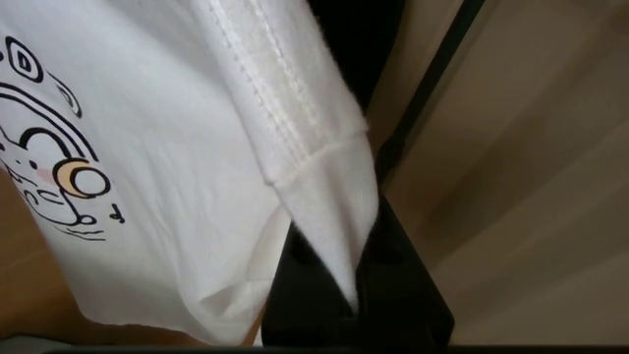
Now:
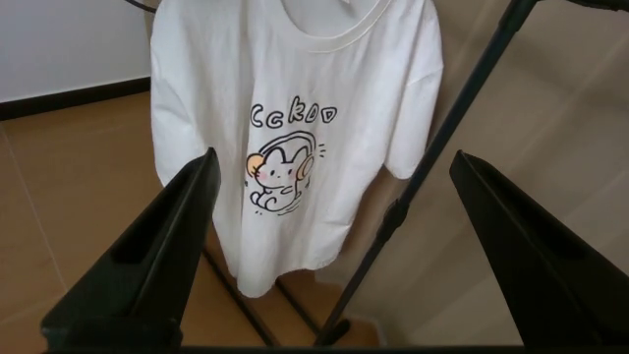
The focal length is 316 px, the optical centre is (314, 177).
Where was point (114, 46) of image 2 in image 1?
out of view
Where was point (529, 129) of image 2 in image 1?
[546, 55]
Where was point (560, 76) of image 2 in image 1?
out of view
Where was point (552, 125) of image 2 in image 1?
[574, 48]
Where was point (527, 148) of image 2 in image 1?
[542, 79]
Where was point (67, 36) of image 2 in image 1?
out of view
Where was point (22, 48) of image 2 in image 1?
out of view
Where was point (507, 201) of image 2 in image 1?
on the gripper
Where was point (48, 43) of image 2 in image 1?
out of view
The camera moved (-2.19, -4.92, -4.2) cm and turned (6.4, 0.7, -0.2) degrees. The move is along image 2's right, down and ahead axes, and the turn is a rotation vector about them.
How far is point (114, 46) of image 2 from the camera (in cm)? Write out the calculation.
Same point in image 1: out of view, so can't triangulate
Depth by eye ~ 161.3 cm
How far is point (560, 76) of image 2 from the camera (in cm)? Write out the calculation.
Same point in image 1: out of view, so can't triangulate
Depth by eye ~ 48.1 cm
